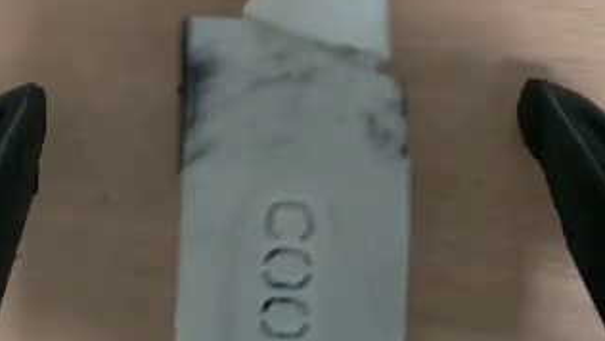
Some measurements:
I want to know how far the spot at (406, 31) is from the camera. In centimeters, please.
The depth is 14.7 centimeters.

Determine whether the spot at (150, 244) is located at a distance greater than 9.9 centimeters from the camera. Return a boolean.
true

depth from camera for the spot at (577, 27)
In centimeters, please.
Around 14.9 centimeters.

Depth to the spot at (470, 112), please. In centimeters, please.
Approximately 14.6 centimeters.

